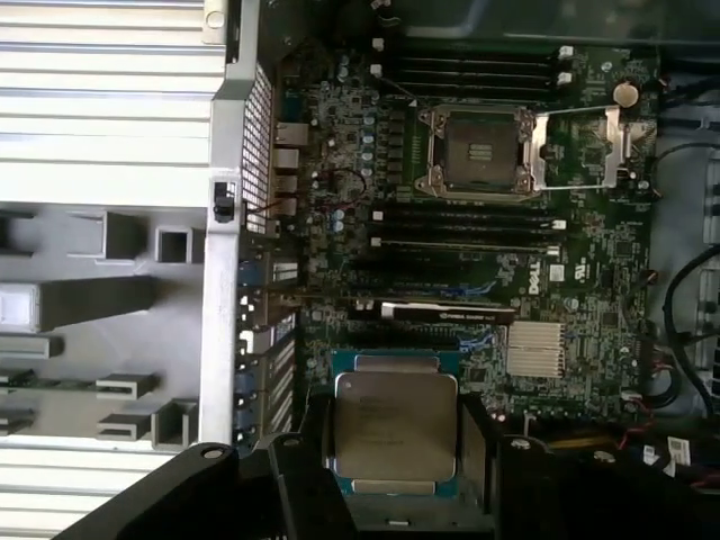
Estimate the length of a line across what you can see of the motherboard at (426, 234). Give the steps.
Physical size ≈ 29.1 cm
Opposite edges: (296, 237), (649, 231)
Apparent size = √((649 - 296)² + (237 - 231)²) = 353 px
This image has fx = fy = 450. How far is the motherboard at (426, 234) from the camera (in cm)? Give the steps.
Depth = focal length · physical size / apparent size = 450 · 29.1 / 353 = 37.1 cm
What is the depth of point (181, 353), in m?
0.390
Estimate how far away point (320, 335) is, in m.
0.370
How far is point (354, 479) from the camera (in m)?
0.157
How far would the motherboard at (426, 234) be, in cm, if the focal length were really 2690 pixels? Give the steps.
Depth = focal length · physical size / apparent size = 2690 · 29.1 / 353 = 221.8 cm
